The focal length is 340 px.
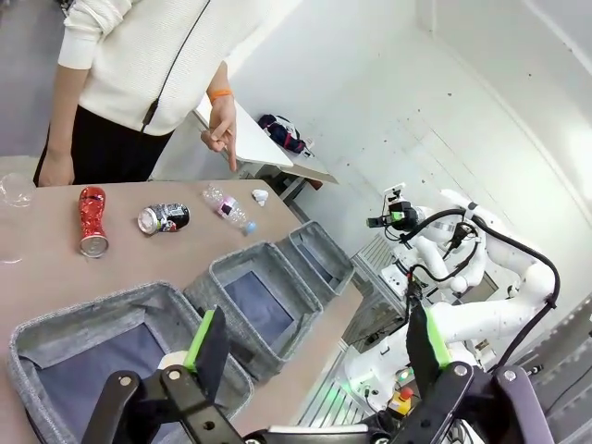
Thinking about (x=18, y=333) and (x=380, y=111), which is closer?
(x=18, y=333)

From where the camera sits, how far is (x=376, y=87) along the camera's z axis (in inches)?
141.64

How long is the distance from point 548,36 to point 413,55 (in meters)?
1.923

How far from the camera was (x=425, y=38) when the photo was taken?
129.96 inches

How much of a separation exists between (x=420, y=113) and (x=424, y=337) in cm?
382.3

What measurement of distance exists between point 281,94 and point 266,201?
2027mm

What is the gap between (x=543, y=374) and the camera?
260.4cm

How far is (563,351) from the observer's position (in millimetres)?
2578

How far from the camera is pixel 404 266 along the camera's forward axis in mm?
2079

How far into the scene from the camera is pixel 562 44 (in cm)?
154.9

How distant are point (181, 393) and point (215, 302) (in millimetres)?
474

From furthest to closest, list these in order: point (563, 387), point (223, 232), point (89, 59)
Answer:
point (563, 387)
point (223, 232)
point (89, 59)

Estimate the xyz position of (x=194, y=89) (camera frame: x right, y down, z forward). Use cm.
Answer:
(-25.5, -33.4, 73.6)

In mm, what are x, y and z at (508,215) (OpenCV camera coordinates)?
(2278, -140, 3190)

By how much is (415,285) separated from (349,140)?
2.061 meters

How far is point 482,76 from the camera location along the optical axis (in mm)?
3036

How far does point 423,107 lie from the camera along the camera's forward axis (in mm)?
3437

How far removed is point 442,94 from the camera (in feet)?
10.943

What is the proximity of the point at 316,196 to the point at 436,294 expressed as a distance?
1953 millimetres

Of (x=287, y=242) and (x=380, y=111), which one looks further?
(x=380, y=111)

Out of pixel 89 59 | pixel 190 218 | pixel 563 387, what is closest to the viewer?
pixel 89 59

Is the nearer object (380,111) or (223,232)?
(223,232)

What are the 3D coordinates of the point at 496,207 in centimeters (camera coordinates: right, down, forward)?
(214.1, -22.0, 323.7)
